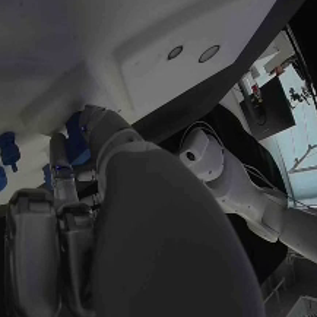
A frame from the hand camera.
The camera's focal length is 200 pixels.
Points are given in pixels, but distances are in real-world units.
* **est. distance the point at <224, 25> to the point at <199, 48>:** 2.5 centimeters.
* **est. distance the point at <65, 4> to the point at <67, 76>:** 4.3 centimeters.
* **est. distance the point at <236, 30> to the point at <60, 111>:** 15.7 centimeters.
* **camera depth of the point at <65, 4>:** 6.2 centimeters.
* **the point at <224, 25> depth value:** 14.0 centimeters.
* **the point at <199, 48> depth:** 15.4 centimeters.
